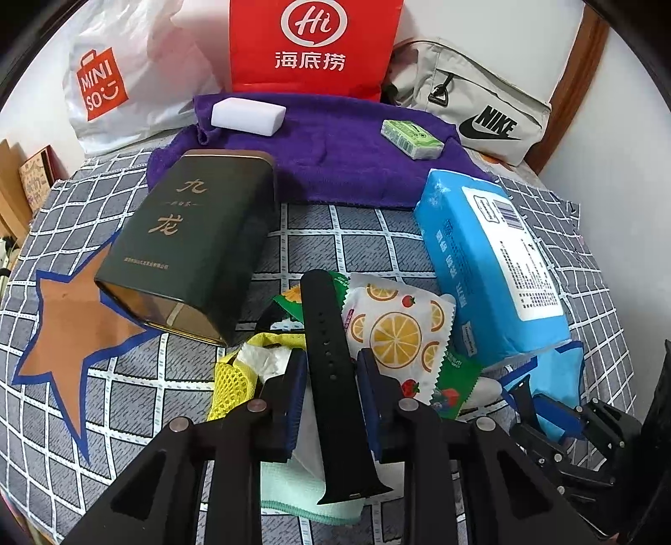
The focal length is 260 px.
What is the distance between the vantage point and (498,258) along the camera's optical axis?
0.470 ft

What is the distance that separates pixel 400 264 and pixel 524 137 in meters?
0.425

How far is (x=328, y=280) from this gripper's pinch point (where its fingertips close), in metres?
0.044

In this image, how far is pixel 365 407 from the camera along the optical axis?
0.284ft

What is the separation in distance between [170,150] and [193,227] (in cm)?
14.4

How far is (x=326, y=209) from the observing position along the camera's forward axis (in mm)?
219

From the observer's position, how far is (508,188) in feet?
1.034

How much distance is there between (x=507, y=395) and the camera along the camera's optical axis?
154 mm

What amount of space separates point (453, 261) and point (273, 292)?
0.424 ft

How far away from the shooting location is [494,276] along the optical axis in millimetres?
137

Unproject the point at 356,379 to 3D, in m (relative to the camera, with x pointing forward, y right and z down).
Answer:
(0.108, 0.011, 0.039)

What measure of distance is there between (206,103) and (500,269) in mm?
372

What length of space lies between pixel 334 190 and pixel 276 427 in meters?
0.186

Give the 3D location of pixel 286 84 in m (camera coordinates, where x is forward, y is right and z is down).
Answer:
(0.277, -0.065, -0.297)

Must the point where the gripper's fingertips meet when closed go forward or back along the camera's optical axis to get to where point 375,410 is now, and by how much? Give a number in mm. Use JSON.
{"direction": "back", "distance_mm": 54}

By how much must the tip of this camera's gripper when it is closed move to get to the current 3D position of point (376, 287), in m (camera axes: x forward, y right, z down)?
(0.007, 0.025, -0.037)

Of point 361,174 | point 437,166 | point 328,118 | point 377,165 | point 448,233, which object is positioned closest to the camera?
point 448,233

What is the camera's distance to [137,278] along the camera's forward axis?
0.317ft

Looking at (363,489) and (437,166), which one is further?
(437,166)

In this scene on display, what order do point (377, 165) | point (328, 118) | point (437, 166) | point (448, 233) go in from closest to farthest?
1. point (448, 233)
2. point (377, 165)
3. point (437, 166)
4. point (328, 118)

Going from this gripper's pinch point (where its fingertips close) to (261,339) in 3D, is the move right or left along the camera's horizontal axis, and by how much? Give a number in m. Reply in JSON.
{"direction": "left", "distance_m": 0.038}

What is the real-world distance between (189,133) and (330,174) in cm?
16.3

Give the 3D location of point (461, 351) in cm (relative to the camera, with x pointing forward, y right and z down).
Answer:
(16.1, 9.1, 4.2)

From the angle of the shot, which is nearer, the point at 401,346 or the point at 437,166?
the point at 401,346

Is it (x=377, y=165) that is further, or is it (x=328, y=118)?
(x=328, y=118)

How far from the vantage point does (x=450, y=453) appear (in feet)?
0.208

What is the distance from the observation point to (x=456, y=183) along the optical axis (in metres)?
0.176
